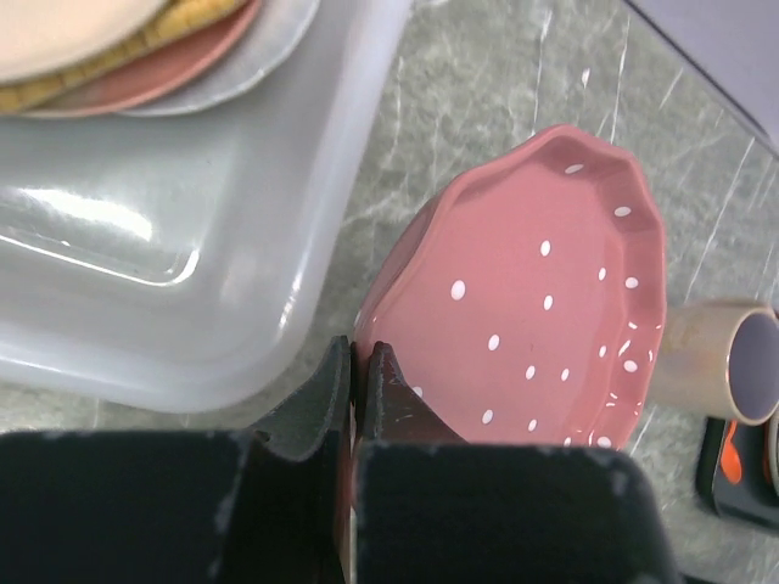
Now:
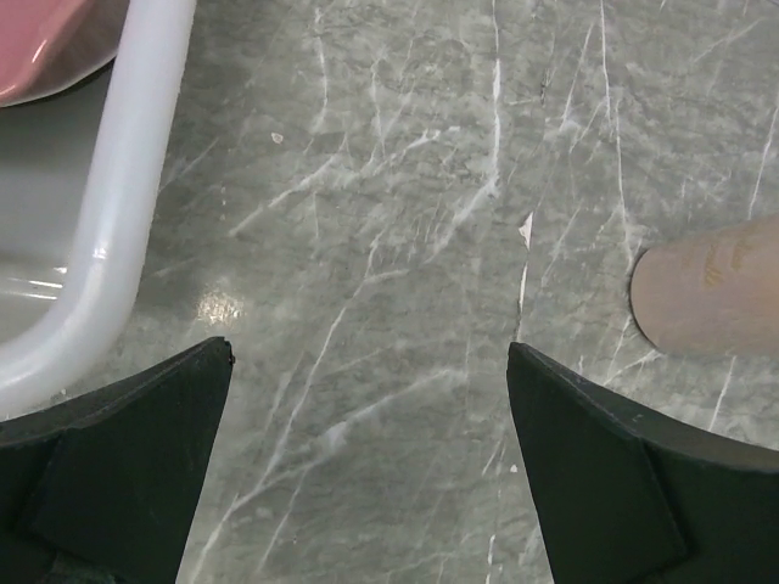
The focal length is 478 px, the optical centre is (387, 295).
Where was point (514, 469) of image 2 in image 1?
hidden
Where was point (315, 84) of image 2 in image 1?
[390, 126]
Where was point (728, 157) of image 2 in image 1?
[683, 242]
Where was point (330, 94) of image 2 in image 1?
[400, 136]
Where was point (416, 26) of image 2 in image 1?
[477, 89]
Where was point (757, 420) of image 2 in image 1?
[662, 453]
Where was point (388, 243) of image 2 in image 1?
hidden
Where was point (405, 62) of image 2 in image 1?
[463, 119]
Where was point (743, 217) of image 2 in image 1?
[684, 292]
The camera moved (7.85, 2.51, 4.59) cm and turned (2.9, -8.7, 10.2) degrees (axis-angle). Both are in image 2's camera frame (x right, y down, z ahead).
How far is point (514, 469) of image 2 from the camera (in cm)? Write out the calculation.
In image 1: hidden, so can't triangulate
Depth ≈ 30.9 cm
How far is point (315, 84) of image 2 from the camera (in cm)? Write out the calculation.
In image 1: (390, 126)
Lens distortion: small
Corrected for the turn = (390, 126) rotated by (-2.9, 8.7, -10.2) degrees = (434, 147)
Shift in x = 434 − 315 = 119 px
Pixels from centre = 434 − 387 = 47 px
Depth = (focal length × move right − pixels from centre × move ahead) ÷ shift = (478 × 7.85 − 47 × 4.59) ÷ 119 = (3752.3 − 215.73) ÷ 119 = 3536.57 ÷ 119 = 29.7 cm
